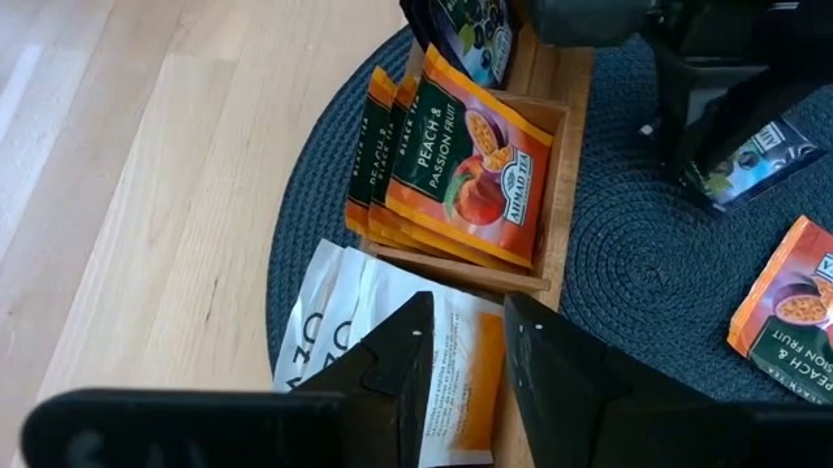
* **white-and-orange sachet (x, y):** (449, 390)
